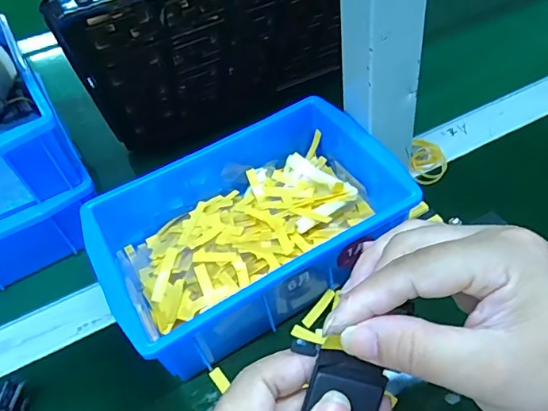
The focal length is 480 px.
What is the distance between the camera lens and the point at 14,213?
35.4cm

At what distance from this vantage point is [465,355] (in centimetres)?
15.8

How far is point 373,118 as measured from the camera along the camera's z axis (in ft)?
1.10

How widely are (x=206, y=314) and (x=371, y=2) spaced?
203mm

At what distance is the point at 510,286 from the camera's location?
16.0 centimetres

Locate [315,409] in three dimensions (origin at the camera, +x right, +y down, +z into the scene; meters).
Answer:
(0.016, 0.078, 0.184)

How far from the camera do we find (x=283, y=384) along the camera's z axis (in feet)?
0.61

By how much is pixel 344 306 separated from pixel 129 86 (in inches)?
10.44

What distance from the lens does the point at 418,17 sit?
0.29m

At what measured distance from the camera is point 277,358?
0.19 metres

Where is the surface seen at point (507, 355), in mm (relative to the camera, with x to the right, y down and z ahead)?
(76, 49, 153)

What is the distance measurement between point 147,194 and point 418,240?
0.778 feet

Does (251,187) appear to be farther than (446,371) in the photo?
Yes

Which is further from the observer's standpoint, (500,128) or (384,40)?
(500,128)

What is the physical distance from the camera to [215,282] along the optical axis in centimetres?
32.5

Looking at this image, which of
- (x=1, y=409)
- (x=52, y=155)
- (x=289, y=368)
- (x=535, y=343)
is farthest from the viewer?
(x=52, y=155)

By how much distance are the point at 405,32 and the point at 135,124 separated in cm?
26.6

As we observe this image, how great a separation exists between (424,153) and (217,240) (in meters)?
0.20

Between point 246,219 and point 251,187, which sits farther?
point 251,187

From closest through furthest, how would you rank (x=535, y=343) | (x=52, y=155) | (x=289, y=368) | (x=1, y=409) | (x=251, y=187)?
(x=535, y=343) → (x=289, y=368) → (x=1, y=409) → (x=52, y=155) → (x=251, y=187)

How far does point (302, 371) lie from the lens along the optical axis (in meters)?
0.19

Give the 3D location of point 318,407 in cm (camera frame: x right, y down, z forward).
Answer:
(1.7, 7.7, 18.4)

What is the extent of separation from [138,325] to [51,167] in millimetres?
137
